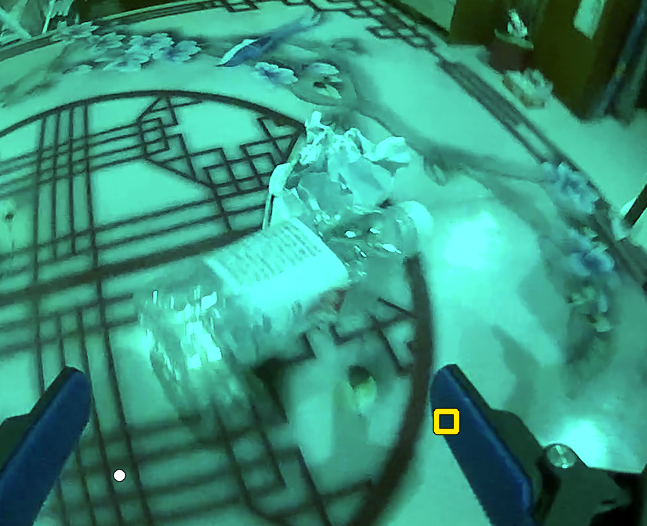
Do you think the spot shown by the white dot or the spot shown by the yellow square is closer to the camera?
The spot shown by the yellow square, it seems.
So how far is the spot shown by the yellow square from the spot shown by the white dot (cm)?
roughly 15.6 centimeters
